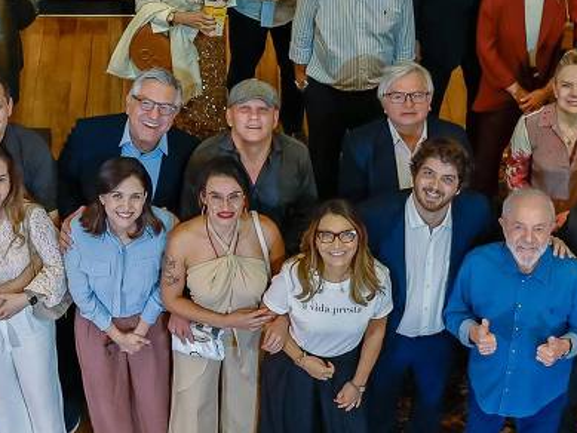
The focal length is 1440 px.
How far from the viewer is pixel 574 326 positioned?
4457 millimetres

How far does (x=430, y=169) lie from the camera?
4.35 m

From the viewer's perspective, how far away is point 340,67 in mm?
5354

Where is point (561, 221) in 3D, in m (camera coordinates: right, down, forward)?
(0.92, 0.02, 4.86)

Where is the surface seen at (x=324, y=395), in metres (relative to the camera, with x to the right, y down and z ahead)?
(0.12, 0.58, 4.70)

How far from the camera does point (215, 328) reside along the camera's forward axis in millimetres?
4642

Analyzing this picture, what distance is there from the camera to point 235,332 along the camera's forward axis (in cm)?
469

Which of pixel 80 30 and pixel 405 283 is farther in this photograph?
pixel 80 30

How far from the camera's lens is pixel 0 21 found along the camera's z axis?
17.7ft

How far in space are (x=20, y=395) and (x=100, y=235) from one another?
818 mm

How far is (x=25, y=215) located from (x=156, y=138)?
0.51 metres

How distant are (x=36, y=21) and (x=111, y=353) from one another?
9.36ft

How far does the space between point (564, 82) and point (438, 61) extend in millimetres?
1082

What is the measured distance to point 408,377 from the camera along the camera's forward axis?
17.7ft

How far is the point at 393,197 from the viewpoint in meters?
4.53

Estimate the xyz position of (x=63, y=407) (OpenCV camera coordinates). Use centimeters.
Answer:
(-80, 68, 514)

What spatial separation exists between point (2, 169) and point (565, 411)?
2.07 m

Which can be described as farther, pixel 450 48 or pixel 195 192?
pixel 450 48

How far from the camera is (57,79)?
22.2ft

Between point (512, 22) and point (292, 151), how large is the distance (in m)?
1.12

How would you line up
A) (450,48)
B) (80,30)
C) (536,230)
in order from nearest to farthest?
(536,230) < (450,48) < (80,30)

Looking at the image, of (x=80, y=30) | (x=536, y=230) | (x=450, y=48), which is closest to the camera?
(x=536, y=230)

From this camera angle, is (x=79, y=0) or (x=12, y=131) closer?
(x=12, y=131)
